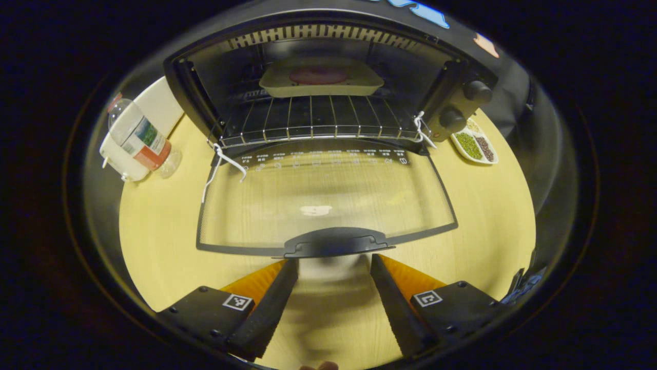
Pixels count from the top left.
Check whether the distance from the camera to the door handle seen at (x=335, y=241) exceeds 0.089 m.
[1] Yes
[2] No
[1]
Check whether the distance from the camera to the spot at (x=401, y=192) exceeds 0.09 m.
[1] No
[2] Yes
[2]
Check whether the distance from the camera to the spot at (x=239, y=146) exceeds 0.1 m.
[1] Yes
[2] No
[1]
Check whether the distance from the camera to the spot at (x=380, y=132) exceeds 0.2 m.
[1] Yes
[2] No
[2]
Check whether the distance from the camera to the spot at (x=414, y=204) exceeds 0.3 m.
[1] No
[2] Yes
[1]
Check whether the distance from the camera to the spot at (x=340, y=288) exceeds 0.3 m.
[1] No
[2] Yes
[1]
